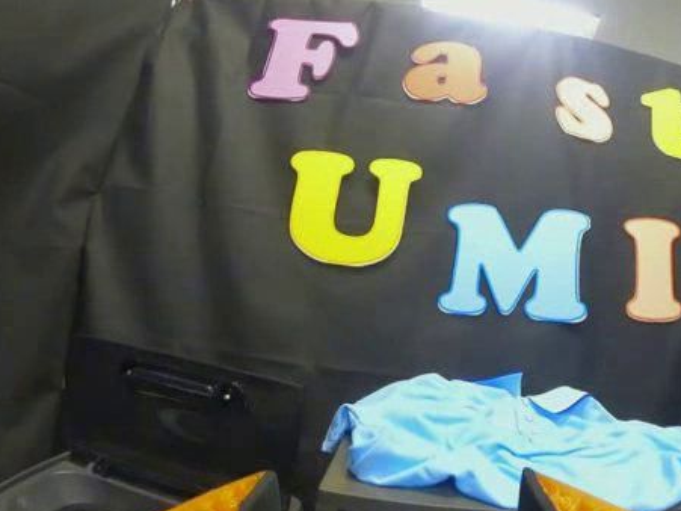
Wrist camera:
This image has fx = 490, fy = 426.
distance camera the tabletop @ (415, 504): 29.9 centimetres
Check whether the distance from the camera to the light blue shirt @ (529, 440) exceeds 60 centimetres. No
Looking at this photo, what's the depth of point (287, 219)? 122.1 centimetres
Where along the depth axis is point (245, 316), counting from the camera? 116.1 centimetres
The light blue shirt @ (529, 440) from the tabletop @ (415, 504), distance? 16.2 centimetres
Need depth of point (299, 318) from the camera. 117.0 centimetres
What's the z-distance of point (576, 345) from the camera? 107.1 centimetres
